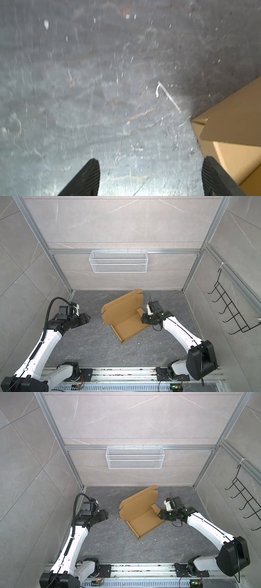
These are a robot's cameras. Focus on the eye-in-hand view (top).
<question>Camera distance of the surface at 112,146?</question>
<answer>Roughly 0.277 m</answer>
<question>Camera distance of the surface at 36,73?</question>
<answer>Roughly 0.254 m</answer>
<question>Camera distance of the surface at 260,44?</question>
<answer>Roughly 0.363 m</answer>
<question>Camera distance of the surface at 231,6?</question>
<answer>Roughly 0.343 m</answer>
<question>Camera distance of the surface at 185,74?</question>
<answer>Roughly 0.310 m</answer>
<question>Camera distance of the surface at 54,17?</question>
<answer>Roughly 0.259 m</answer>
